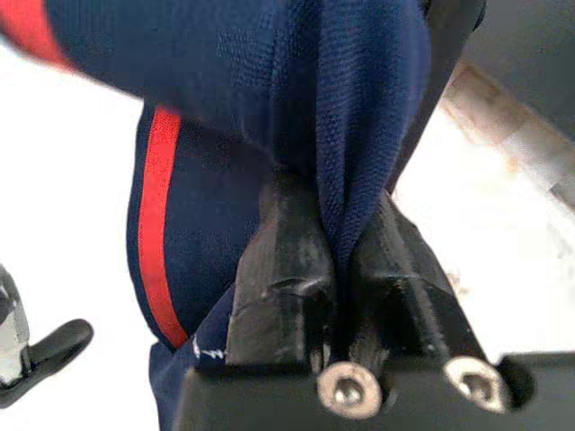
<question>How far does the spot at <291, 359> lie from the point of view of this shot?</question>
<answer>around 67mm</answer>
<question>Is the spot at <517, 125> less than 1500mm out from the lens? Return a boolean.</question>
<answer>true</answer>
<question>How much distance separates the camera from the spot at <367, 233>?</question>
<answer>around 62mm</answer>
<question>Can you measure the spot at <195, 186> to the spot at <349, 182>?</question>
<answer>around 69mm</answer>
